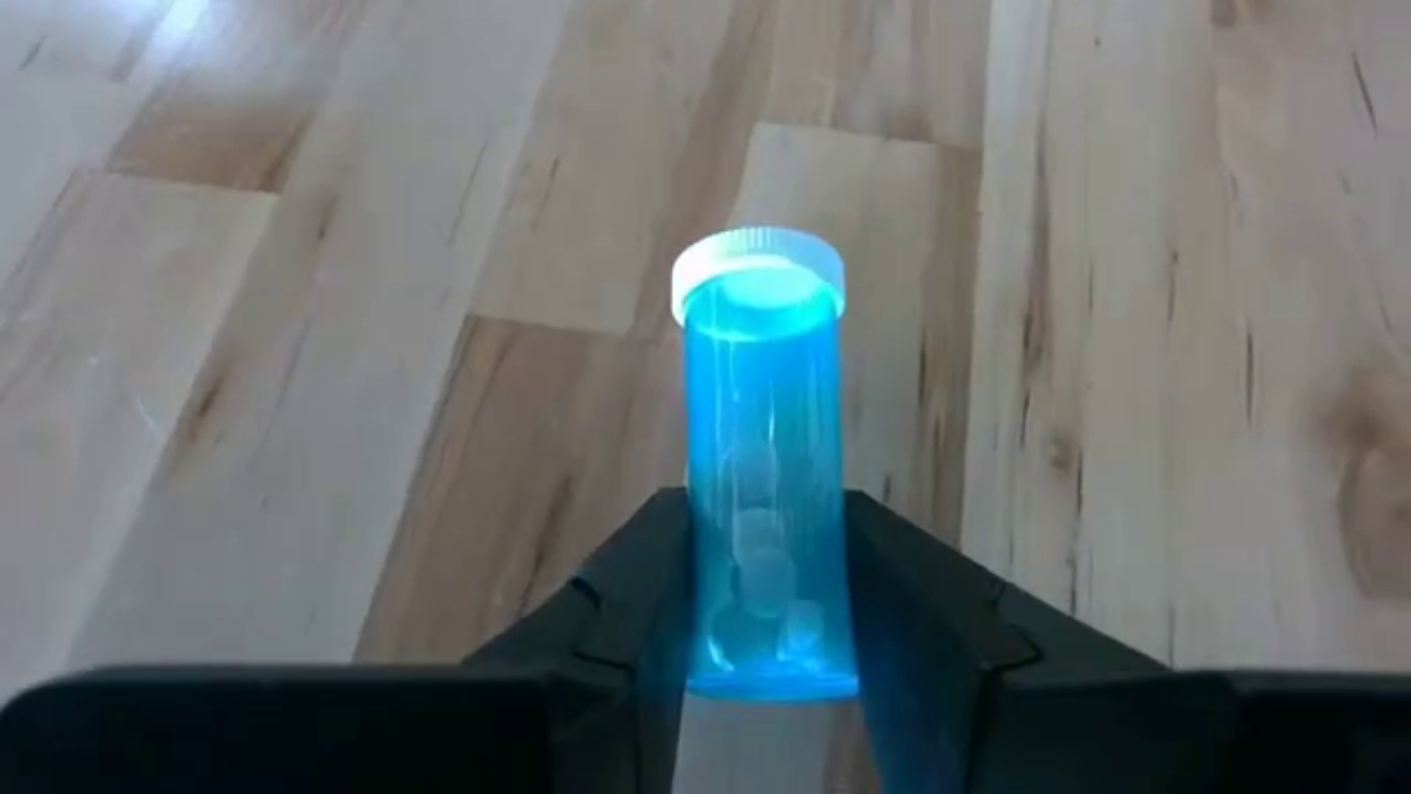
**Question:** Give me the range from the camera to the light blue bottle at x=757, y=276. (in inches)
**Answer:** The depth of the light blue bottle at x=757, y=276 is 4 inches.

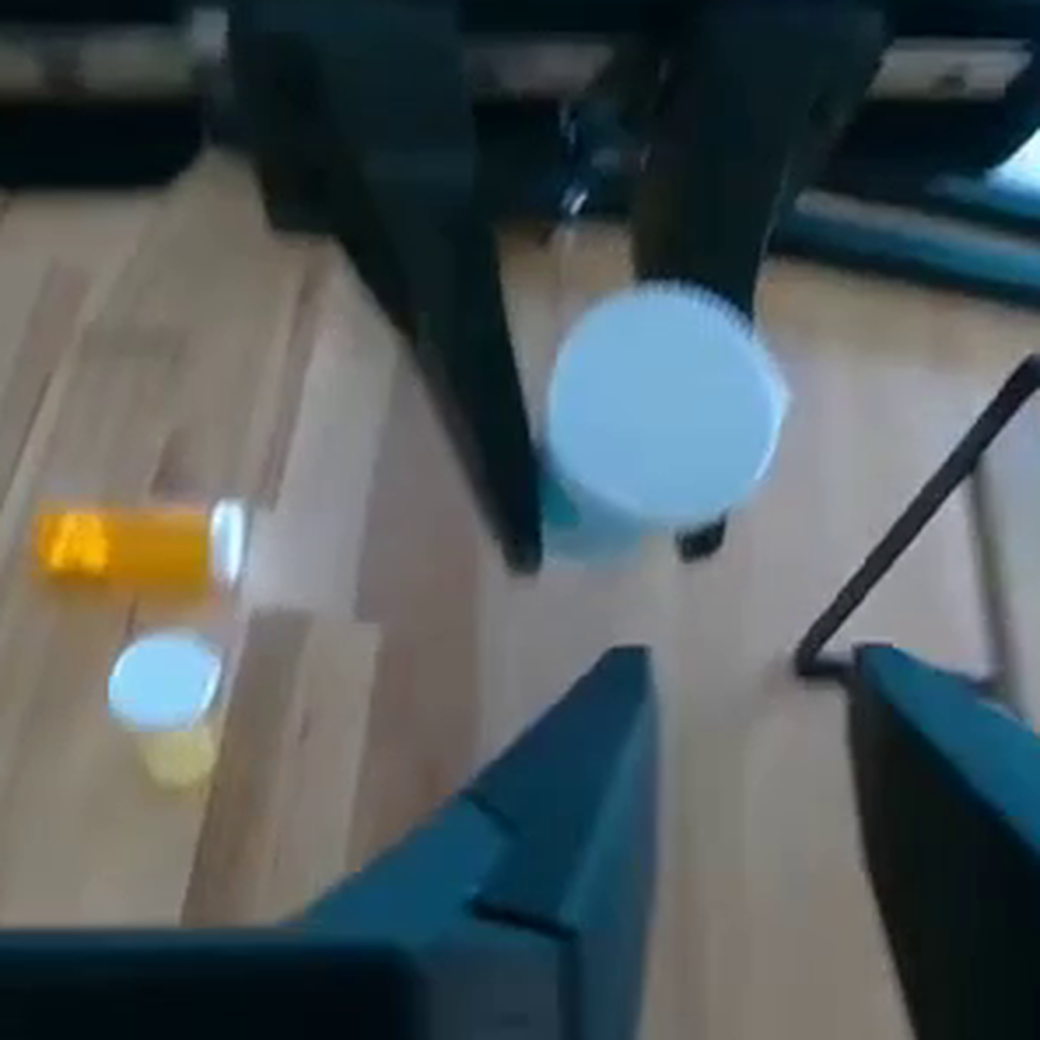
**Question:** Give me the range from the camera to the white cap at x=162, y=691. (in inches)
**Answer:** The depth of the white cap at x=162, y=691 is 12 inches.

